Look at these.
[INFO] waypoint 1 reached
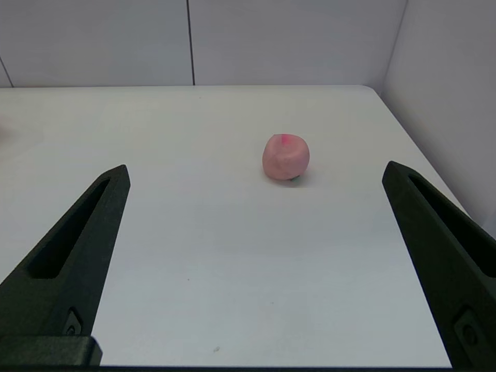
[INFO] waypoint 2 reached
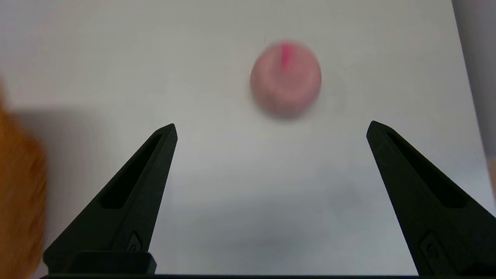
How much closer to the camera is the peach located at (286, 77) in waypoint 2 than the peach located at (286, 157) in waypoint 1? 18.4 cm
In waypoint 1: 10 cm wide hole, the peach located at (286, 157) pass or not yes
